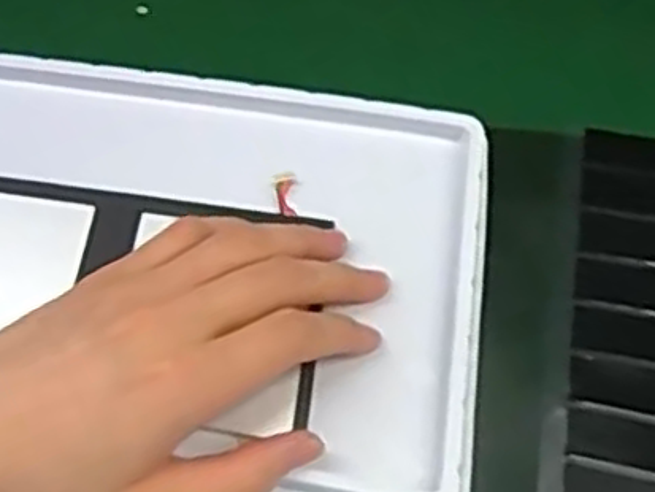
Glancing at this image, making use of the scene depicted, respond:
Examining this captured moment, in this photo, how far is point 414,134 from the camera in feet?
1.36

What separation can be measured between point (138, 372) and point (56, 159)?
0.13m

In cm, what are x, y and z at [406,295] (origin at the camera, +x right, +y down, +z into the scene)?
(2.8, 1.9, 38.8)

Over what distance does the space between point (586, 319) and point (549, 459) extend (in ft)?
0.20

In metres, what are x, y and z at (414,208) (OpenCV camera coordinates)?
(0.032, -0.015, 0.401)

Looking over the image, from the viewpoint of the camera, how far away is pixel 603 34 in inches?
20.75

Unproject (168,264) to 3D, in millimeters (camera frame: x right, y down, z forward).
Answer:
(-56, 6, 339)

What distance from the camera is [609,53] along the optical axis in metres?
0.53

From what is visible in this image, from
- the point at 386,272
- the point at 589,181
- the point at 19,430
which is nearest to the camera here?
the point at 19,430

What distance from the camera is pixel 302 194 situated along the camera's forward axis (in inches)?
15.91

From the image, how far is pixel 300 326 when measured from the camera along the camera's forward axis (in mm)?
345

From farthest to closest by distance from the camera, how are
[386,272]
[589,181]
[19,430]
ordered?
[589,181], [386,272], [19,430]

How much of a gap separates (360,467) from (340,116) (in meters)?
0.15

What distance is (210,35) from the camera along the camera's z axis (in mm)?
501

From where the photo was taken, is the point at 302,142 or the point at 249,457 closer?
the point at 249,457

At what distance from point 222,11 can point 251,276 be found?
8.22 inches

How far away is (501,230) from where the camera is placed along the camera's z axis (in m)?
0.43

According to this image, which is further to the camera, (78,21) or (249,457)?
(78,21)

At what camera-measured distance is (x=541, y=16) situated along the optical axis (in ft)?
1.72

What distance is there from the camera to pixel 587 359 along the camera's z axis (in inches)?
16.46

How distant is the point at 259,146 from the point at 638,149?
169mm

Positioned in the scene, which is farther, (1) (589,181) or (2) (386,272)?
(1) (589,181)

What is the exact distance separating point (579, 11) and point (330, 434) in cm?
27.9
